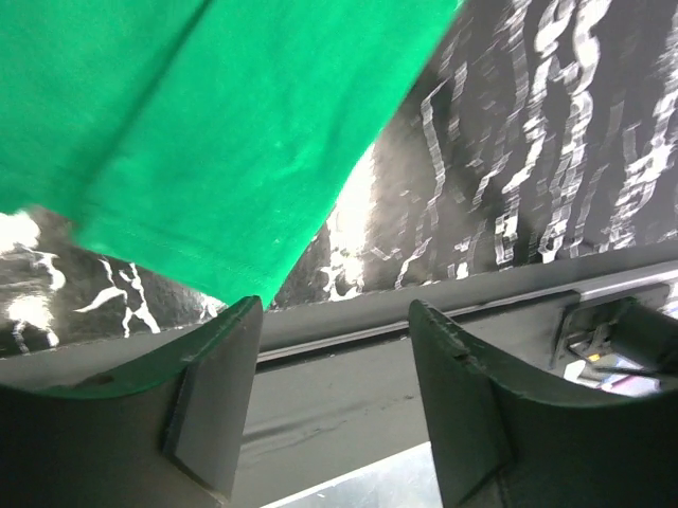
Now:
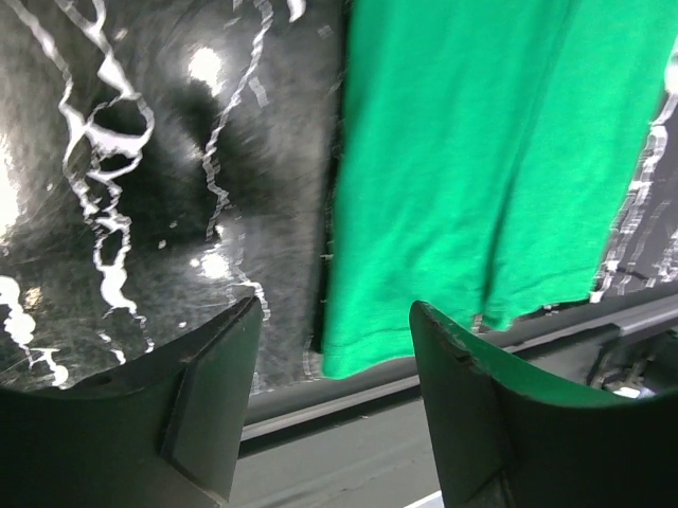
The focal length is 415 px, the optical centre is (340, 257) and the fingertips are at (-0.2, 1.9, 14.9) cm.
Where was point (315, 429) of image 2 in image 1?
[282, 363]
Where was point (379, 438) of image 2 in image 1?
[349, 380]
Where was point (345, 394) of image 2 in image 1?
[314, 338]
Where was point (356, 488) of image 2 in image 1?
[329, 429]
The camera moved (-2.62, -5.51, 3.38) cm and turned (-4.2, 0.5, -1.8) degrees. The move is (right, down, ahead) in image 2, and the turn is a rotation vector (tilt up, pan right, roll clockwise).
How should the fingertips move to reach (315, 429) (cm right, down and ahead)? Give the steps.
Same point in image 1: (282, 363)
Lens distortion: small
Corrected for the turn = (282, 363) rotated by (4.2, -0.5, 1.8) degrees = (276, 329)
Parallax in y = 329 - 429 = -100 px
Pixels from centre = 329 - 257 = 72 px
Depth = (focal length × move down - pixels from centre × move ahead) / parallax = (415 × (-5.51) - 72 × 3.38) / (-100) = (-2286.65 - 243.36) / (-100) = -2530.01 / (-100) = 25.3 cm
Right of the camera = (x - centre x) × depth / focal length = (315 - 340) × 25.3 / 415 = -1.5 cm
Down from the camera = (y - centre y) × depth / focal length = (429 - 257) × 25.3 / 415 = 10.5 cm
From the fingertips = (right, down, depth) - fingertips = (-1.5, 10.5, 25.3) - (-0.2, 1.9, 14.9) = (-1.3, 8.6, 10.4) cm
Between the fingers? no
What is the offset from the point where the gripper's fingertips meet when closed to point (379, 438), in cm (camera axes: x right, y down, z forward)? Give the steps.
Same point in image 1: (349, 380)
Lens distortion: small
Corrected for the turn = (349, 380) rotated by (4.2, -0.5, 1.8) degrees = (342, 348)
Parallax in y = 348 - 438 = -90 px
Pixels from centre = 348 - 257 = 91 px
Depth = (focal length × move down - pixels from centre × move ahead) / parallax = (415 × (-5.51) - 91 × 3.38) / (-90) = (-2286.65 - 307.58) / (-90) = -2594.23 / (-90) = 28.8 cm
Right of the camera = (x - centre x) × depth / focal length = (379 - 340) × 28.8 / 415 = 2.7 cm
Down from the camera = (y - centre y) × depth / focal length = (438 - 257) × 28.8 / 415 = 12.6 cm
From the fingertips = (right, down, depth) - fingertips = (2.7, 12.6, 28.8) - (-0.2, 1.9, 14.9) = (2.9, 10.7, 13.9) cm
Between the fingers? no
